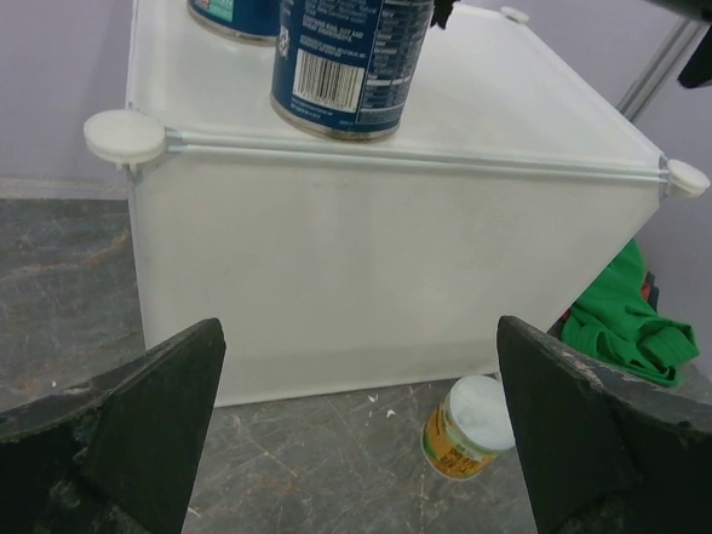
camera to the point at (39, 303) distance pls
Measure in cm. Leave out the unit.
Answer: 49.7
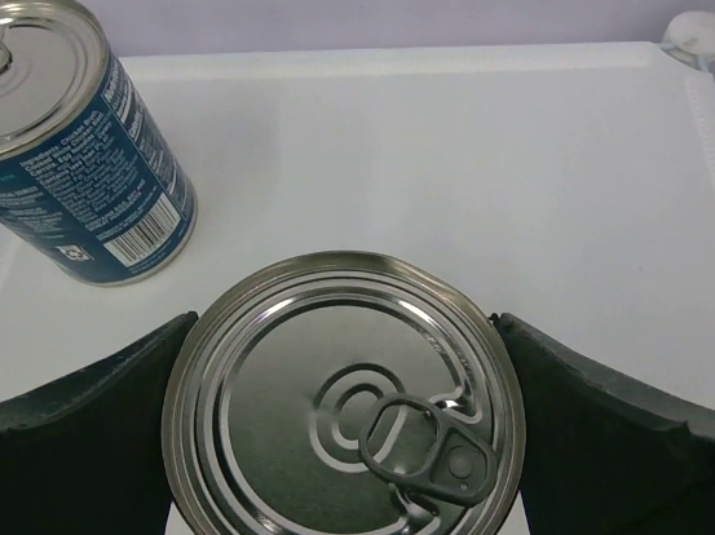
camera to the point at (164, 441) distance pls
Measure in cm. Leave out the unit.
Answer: 10.5
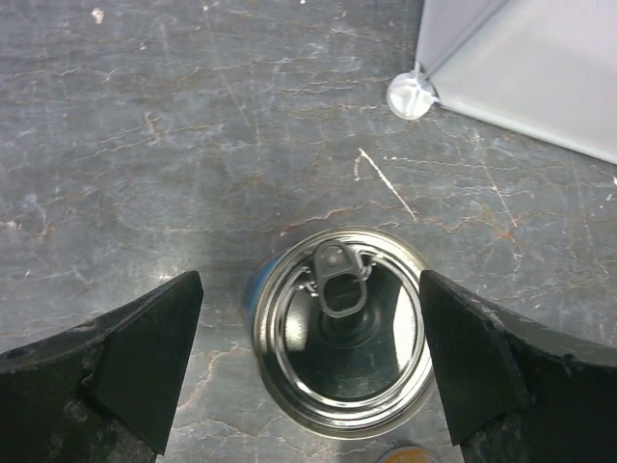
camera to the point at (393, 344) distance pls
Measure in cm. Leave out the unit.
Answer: 15.5
